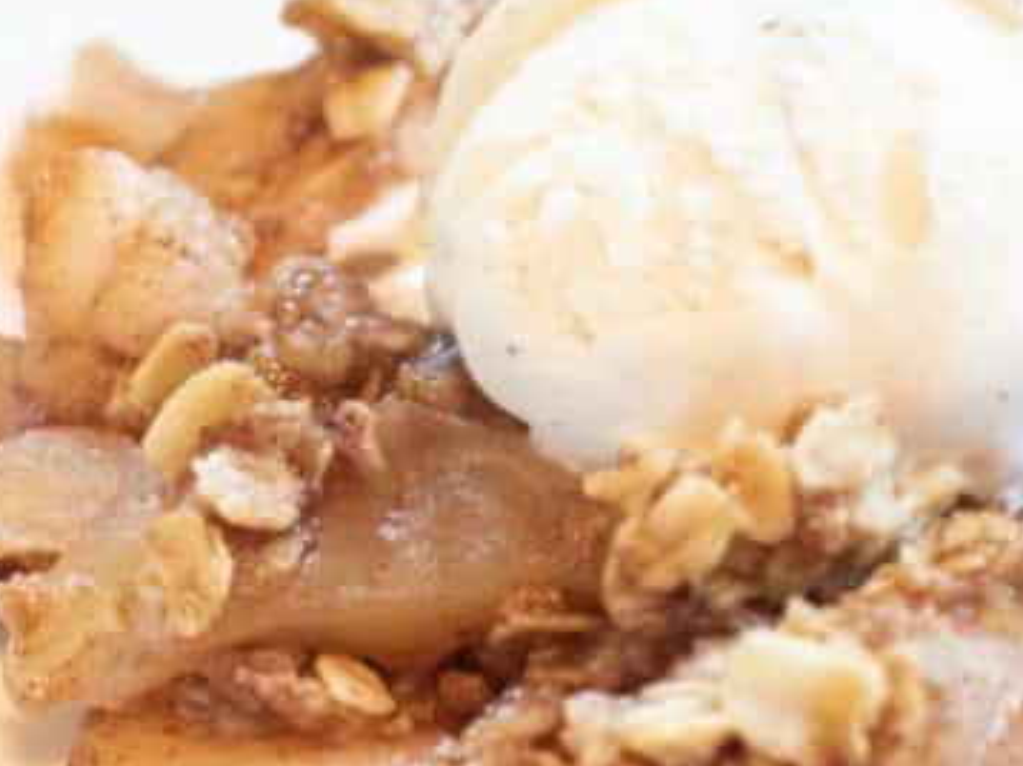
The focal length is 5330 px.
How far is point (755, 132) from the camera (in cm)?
38.7
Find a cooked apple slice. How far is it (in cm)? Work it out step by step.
Location: (335, 567)
Opposite edges: (10, 655), (587, 501)
Apparent size = sqrt((587 - 10)**2 + (655 - 501)**2) = 597 px
Actual size ~ 4.3 cm
Distance from the camera = focal length * actual size / apparent size = 5330 * 4.3 / 597 = 38.4 cm
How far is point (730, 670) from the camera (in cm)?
36.1
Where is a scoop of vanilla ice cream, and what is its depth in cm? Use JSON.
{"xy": [852, 187], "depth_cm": 38.4}
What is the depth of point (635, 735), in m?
0.36
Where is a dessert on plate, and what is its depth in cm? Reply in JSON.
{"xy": [772, 533], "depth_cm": 37.1}
